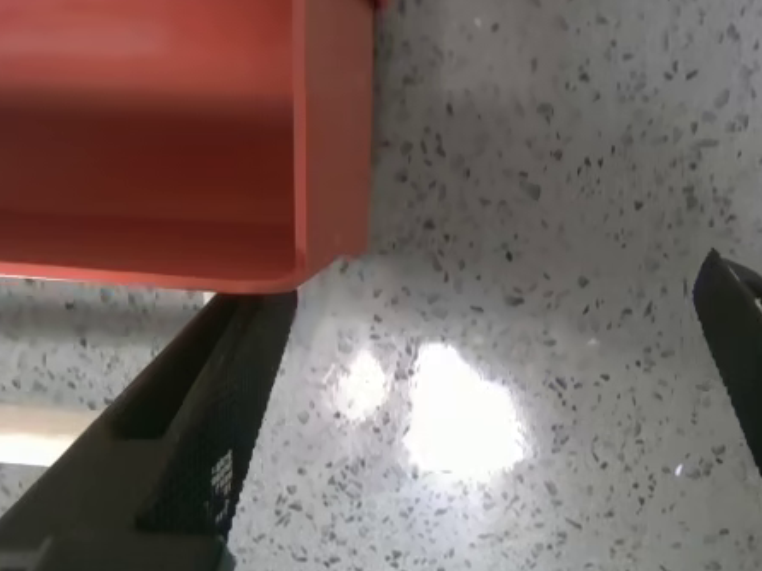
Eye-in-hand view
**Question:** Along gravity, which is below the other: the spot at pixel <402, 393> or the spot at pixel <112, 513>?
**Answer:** the spot at pixel <402, 393>

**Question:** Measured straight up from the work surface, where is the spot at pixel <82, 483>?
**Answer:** 0.100 m

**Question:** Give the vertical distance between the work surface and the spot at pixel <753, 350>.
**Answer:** 0.059 m

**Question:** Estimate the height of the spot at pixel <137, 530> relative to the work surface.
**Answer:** 0.104 m

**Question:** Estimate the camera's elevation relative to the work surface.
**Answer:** 0.158 m

